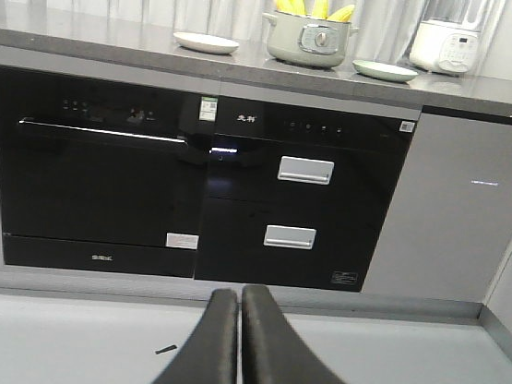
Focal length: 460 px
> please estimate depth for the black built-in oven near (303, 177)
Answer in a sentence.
The depth is 1.44 m.
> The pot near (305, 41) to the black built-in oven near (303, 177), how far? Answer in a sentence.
That's roughly 0.42 m.
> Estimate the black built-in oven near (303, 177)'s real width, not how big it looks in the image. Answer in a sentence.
It's about 0.60 m across.
